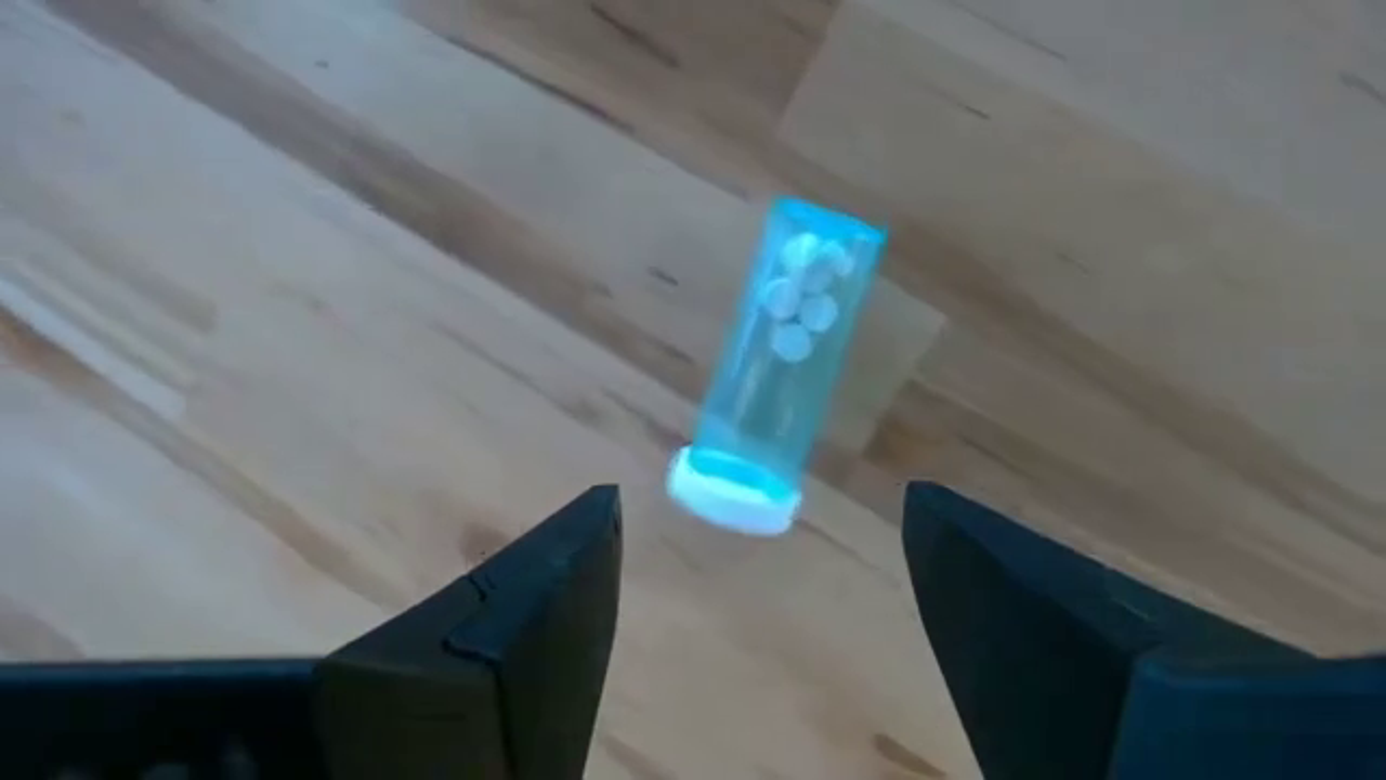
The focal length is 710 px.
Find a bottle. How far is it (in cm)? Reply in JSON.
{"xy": [743, 462], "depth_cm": 14.7}
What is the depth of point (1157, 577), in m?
0.141
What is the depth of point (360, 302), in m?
0.179
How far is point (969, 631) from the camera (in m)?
0.086
